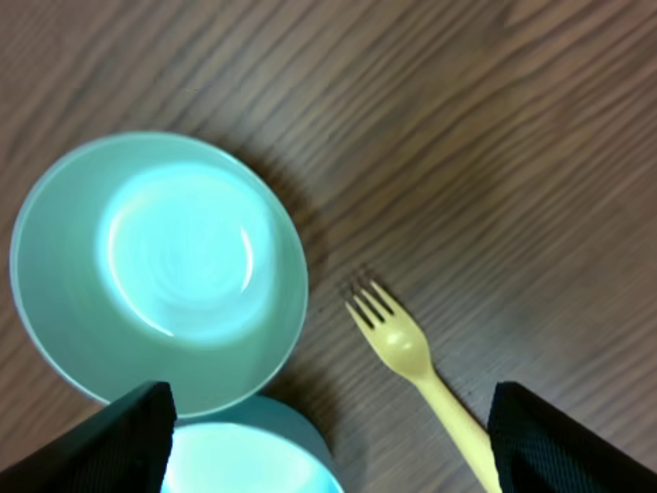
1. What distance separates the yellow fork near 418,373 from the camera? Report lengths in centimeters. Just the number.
22.7
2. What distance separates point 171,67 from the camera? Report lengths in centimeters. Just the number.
20.3
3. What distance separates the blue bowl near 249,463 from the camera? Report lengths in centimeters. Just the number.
24.7
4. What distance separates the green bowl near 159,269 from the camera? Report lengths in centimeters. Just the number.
22.2
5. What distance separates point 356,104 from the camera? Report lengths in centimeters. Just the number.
20.6
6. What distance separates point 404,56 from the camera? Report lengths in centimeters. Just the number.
20.1
